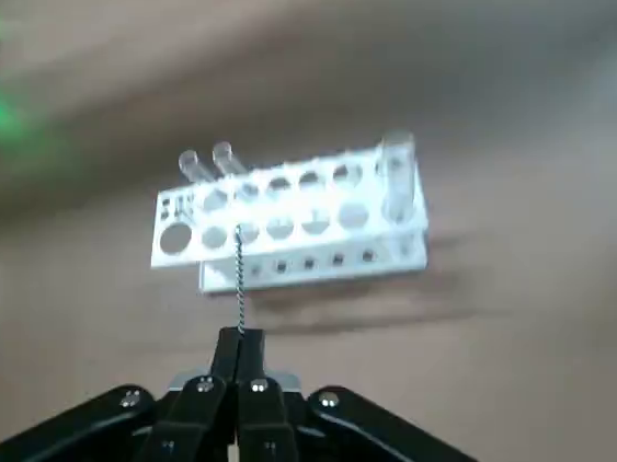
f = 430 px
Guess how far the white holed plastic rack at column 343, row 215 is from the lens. 0.323 m from the camera.
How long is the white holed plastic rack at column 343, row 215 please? around 0.221 m
